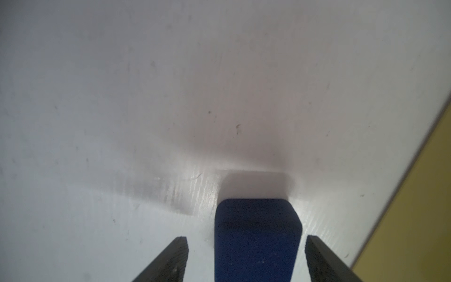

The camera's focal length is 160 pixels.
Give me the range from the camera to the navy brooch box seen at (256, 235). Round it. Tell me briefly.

Estimated at 9 centimetres.

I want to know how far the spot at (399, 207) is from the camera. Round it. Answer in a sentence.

I'd estimate 11 centimetres.

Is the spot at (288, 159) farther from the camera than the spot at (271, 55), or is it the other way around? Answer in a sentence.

The spot at (288, 159) is further.

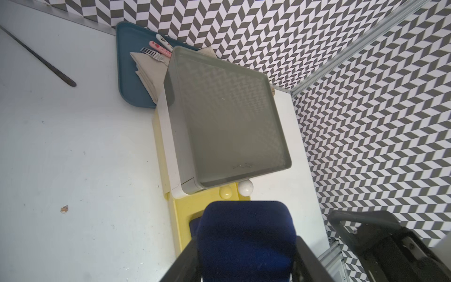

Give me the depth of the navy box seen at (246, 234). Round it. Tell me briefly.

Around 9 centimetres.

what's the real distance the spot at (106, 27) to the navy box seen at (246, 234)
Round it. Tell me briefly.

Just about 56 centimetres.

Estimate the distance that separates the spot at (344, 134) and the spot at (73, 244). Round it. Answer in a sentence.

I get 91 centimetres.

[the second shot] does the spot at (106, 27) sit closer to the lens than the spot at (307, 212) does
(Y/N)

Y

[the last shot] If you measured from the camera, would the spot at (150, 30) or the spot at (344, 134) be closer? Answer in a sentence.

I'd say the spot at (150, 30).

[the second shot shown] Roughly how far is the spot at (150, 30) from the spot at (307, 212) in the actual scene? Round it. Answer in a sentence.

They're about 80 centimetres apart.

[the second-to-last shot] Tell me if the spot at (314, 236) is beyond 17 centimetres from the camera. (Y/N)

N

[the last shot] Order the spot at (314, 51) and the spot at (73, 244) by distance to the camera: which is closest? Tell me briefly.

The spot at (73, 244), by the look of it.

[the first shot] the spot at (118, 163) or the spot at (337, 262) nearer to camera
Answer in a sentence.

The spot at (337, 262) is closer.

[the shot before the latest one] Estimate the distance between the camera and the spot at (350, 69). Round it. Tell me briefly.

Maybe 8 centimetres.

